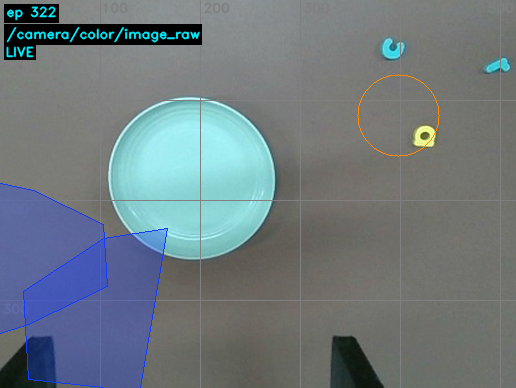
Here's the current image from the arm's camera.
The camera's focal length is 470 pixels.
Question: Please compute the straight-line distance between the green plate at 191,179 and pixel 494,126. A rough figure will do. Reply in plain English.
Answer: ~370 millimeters

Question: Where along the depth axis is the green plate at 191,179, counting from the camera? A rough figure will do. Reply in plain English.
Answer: Depth: 573 millimeters.

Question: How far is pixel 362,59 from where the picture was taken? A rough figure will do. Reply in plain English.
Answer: It's roughly 550 millimeters from the lens.

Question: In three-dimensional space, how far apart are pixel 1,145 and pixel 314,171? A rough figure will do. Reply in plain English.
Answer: Just about 389 millimeters.

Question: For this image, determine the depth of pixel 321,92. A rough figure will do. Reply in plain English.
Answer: Pixel 321,92 sits about 558 millimeters away.

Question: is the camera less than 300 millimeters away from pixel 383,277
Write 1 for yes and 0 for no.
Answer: 0

